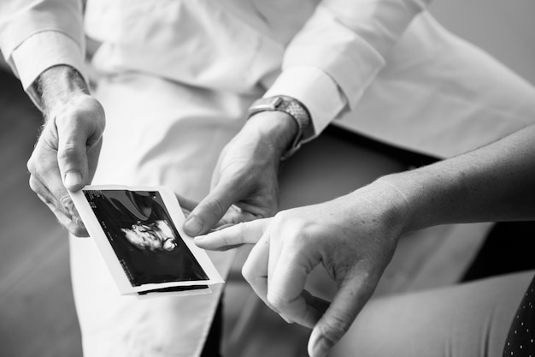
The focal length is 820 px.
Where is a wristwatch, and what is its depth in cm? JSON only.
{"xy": [287, 109], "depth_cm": 87.0}
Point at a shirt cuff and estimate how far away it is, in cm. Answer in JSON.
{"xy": [311, 95], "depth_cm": 87.7}
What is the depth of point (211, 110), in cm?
92.7
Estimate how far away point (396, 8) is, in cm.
96.8
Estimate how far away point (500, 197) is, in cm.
76.1
